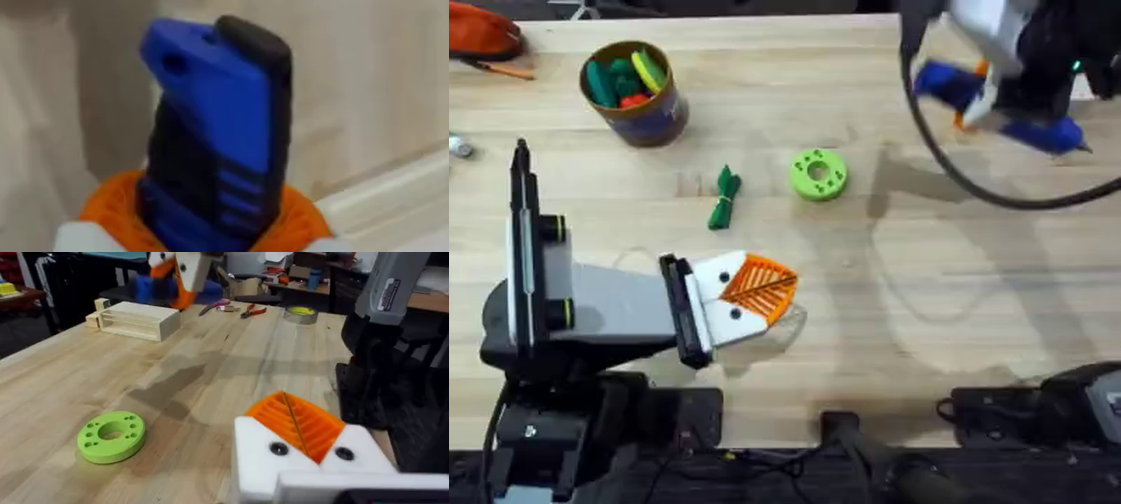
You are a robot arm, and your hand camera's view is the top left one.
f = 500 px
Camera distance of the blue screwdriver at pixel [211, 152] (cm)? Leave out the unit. 15.5
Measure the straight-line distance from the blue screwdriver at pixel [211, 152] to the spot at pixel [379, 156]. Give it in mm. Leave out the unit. 315
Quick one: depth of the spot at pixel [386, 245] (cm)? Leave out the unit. 40.2
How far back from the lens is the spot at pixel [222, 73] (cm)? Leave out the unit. 14.2
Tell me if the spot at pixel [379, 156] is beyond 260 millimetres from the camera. Yes
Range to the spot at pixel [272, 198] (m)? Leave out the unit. 0.165
